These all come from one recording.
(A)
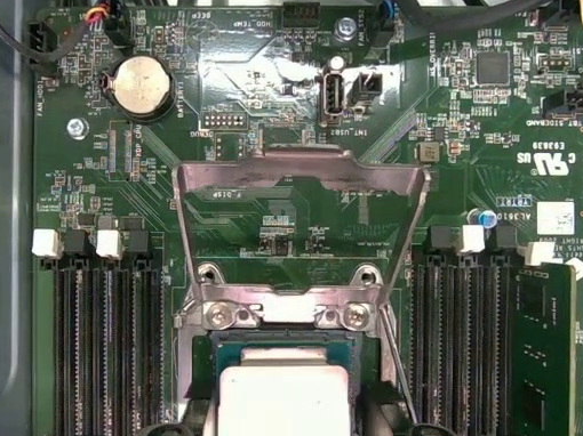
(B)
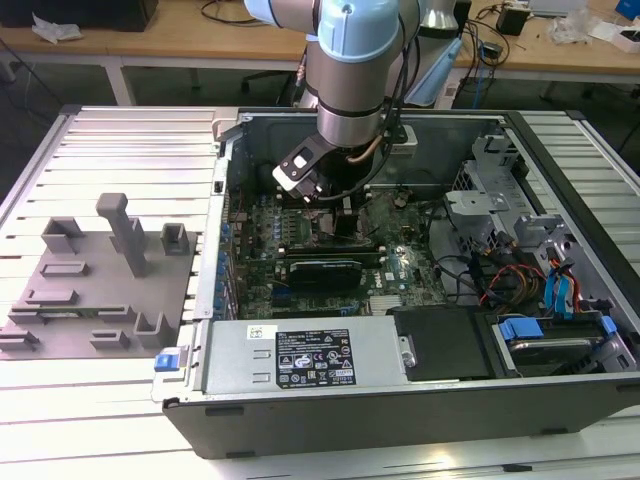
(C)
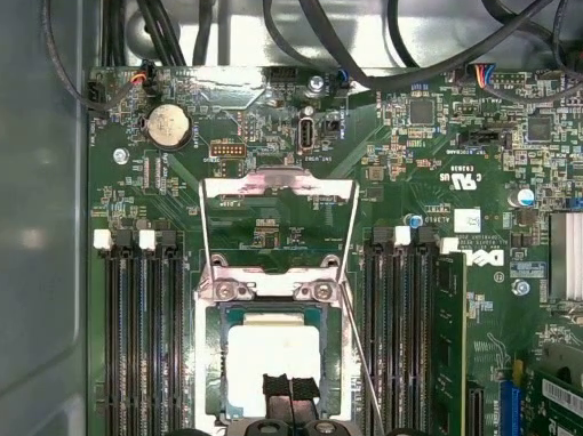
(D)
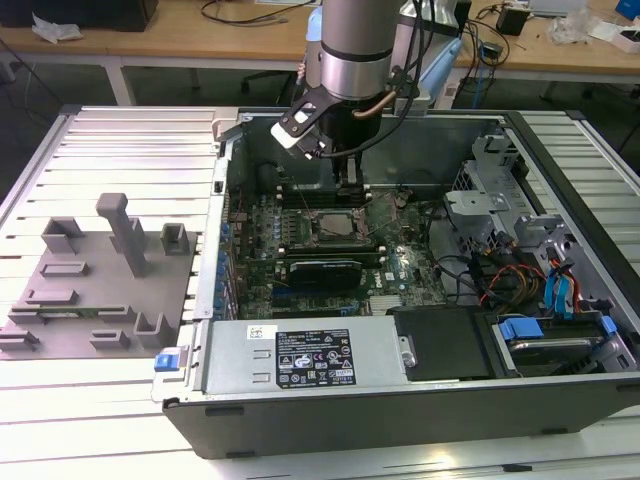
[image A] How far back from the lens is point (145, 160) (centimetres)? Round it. 16 cm
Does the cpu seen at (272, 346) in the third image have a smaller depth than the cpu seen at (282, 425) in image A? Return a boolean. False
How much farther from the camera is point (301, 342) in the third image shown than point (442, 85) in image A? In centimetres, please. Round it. 5 cm
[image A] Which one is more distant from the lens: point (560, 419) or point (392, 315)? Point (392, 315)
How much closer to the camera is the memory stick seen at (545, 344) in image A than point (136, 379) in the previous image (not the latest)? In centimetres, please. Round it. 7 cm
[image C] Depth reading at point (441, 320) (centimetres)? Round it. 21 cm
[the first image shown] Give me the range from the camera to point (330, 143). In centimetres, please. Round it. 16 cm
